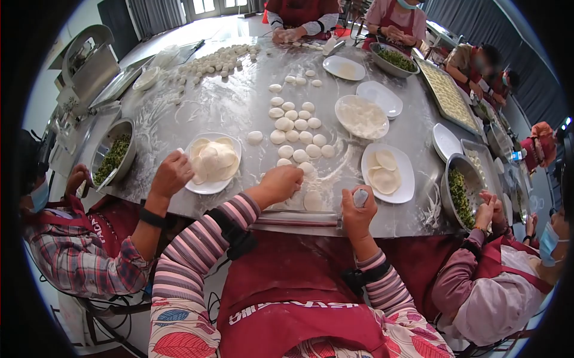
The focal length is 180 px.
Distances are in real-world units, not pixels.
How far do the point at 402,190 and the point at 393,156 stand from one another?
11.1 cm

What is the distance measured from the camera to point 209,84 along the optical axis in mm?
604

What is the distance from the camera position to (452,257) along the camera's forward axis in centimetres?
29.8

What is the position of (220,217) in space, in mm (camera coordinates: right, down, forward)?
(-133, 64, 298)

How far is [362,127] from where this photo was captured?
51.0cm

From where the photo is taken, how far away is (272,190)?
353 mm

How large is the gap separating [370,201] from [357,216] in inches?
1.54

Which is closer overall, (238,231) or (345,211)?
(238,231)

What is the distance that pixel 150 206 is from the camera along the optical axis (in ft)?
0.956

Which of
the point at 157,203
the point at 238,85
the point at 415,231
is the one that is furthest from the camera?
the point at 238,85

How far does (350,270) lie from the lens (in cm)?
35.9

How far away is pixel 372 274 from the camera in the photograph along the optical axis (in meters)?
0.340

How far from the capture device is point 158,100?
1.874ft

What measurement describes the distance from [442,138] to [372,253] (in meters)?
0.573

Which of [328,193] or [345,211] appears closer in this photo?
[345,211]

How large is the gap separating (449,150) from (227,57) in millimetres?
1019

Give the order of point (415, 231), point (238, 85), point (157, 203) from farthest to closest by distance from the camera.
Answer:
1. point (238, 85)
2. point (415, 231)
3. point (157, 203)

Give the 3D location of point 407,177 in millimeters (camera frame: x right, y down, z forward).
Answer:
(332, -9, 479)

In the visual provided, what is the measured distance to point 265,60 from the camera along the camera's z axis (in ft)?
2.211

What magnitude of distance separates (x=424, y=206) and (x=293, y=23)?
1.139 m

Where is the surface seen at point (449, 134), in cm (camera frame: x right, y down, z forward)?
(65.8, -19.8, 56.4)

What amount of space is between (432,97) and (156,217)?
1.235 meters

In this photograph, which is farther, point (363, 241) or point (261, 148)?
point (261, 148)
